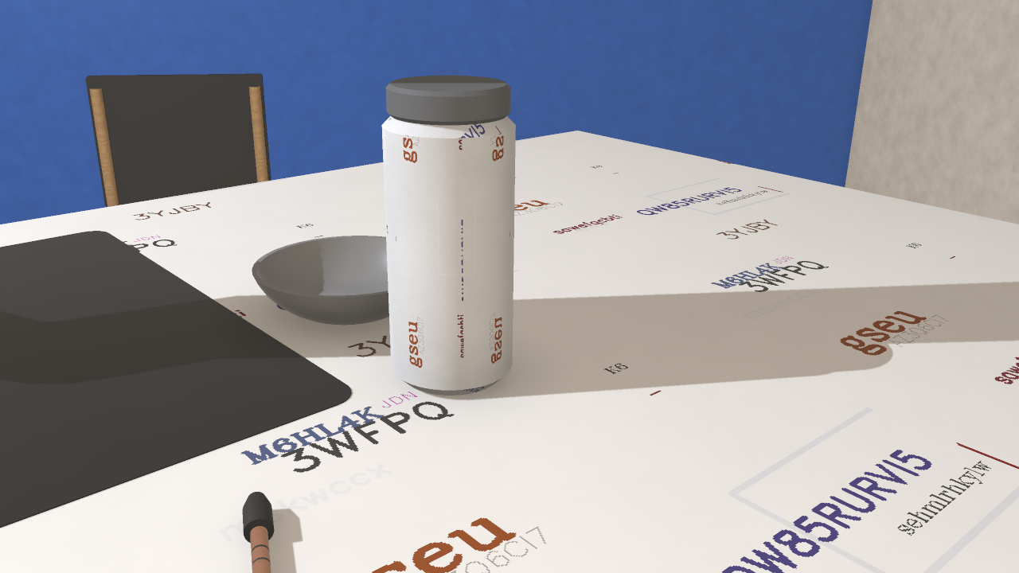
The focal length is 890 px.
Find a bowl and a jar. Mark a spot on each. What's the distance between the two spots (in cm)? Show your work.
Bowl: at (329, 276), depth ≈ 58.4 cm
Jar: at (450, 231), depth ≈ 41.2 cm
Difference across the image ≈ 9.3 cm
Depth difference = 58.4 - 41.2 = 17.2 cm
Straight-line distance = √(difference across the image² + depth difference²) = √(9.3² + 17.2²) = 19.6 cm
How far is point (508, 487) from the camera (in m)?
0.373
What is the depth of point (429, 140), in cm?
39.8
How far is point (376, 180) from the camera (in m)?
0.866
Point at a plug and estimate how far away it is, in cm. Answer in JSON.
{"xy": [259, 530], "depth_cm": 32.9}
